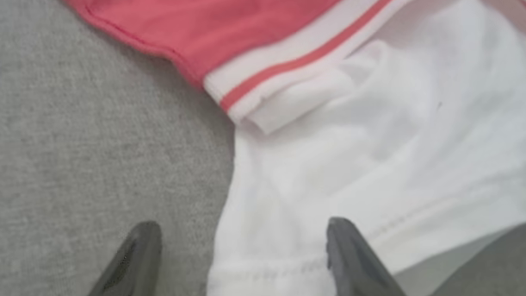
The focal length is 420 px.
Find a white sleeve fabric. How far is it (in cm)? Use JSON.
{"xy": [457, 143], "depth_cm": 11.4}
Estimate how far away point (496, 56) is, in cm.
12.1
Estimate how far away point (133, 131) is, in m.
0.12
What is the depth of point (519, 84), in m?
0.12
